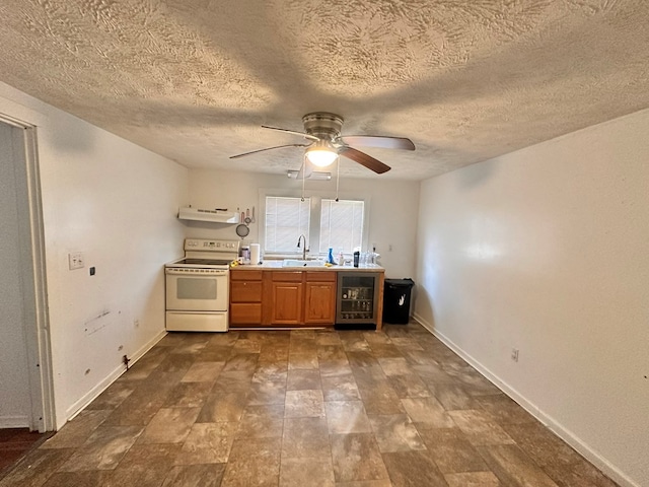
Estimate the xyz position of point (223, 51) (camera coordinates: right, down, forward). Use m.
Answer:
(-0.44, -0.84, 1.27)

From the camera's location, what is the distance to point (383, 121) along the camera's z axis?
207 centimetres

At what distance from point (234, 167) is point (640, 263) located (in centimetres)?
423

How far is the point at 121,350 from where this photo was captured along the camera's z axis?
2857 mm

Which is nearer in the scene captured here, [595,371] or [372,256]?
[595,371]

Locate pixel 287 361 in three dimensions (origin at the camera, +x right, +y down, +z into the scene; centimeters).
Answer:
(-41, 131, 324)

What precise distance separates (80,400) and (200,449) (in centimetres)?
116

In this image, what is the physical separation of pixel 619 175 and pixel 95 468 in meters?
3.76

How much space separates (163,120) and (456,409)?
3.33 metres

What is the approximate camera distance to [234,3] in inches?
38.5

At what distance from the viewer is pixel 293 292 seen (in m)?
4.14

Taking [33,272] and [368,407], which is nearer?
[33,272]

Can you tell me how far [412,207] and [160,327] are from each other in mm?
4155

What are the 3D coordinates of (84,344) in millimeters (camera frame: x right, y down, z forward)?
(-1927, 811, 2344)

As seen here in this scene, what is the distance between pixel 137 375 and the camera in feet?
9.27

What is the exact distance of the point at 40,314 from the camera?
1.99 meters

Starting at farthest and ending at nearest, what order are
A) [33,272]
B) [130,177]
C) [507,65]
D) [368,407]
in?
[130,177], [368,407], [33,272], [507,65]

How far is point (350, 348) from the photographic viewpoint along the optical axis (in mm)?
3627

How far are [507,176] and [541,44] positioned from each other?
1960mm

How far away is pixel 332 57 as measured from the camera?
1281 mm

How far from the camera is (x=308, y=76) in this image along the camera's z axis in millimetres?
1456

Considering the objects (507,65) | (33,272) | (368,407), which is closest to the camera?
(507,65)

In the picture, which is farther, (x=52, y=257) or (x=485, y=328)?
(x=485, y=328)
